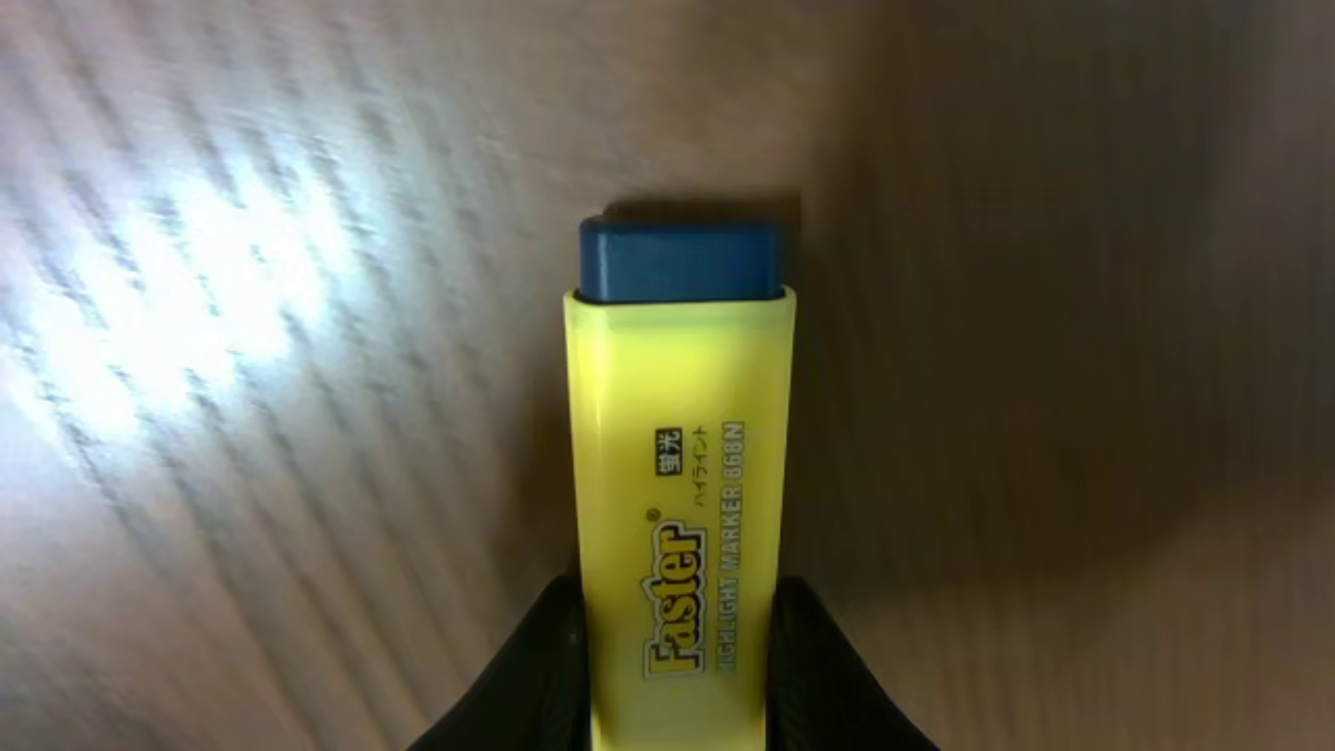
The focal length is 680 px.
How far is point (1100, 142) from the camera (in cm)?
8.6
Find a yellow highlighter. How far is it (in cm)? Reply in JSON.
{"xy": [678, 305], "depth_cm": 7.2}
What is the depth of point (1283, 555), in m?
0.115
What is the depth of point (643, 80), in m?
0.077
